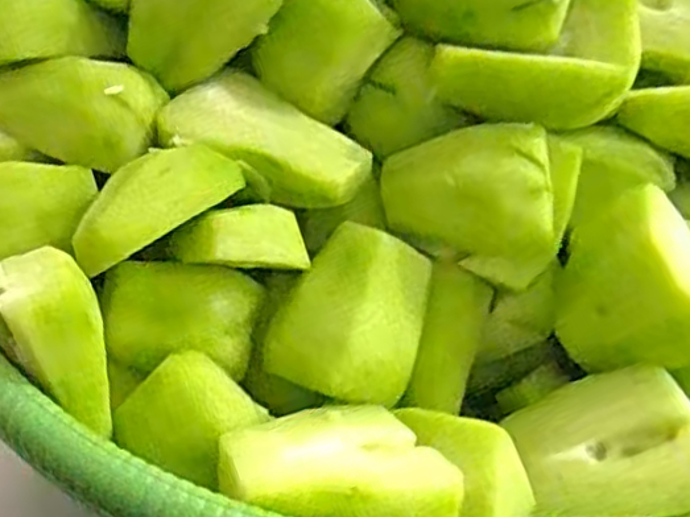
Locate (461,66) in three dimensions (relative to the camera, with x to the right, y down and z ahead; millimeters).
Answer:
(45, -80, 366)

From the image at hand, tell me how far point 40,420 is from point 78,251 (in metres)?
0.07

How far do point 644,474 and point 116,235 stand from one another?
212 millimetres

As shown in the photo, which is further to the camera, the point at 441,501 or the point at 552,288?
the point at 552,288

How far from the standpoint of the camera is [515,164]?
34.5 centimetres

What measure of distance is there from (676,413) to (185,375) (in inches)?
7.10

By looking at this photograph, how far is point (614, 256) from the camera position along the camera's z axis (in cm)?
34.8

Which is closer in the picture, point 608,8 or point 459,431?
point 459,431

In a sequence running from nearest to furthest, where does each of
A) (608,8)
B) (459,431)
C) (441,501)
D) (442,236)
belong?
1. (441,501)
2. (459,431)
3. (442,236)
4. (608,8)

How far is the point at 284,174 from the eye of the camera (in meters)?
0.35

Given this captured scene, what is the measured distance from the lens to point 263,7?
0.37m

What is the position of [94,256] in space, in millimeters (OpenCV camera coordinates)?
(-100, -1, 316)

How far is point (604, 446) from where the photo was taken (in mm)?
336

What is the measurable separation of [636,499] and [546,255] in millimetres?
98

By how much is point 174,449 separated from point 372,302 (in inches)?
3.87

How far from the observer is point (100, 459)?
0.865 ft

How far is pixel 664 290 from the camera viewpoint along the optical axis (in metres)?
0.33

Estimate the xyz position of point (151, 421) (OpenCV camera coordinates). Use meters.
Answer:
(-0.075, 0.063, 0.307)

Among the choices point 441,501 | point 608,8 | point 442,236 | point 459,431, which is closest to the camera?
point 441,501

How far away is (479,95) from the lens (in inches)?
14.42

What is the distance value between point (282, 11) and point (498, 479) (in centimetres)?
22.0

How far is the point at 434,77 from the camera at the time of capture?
37.1 cm
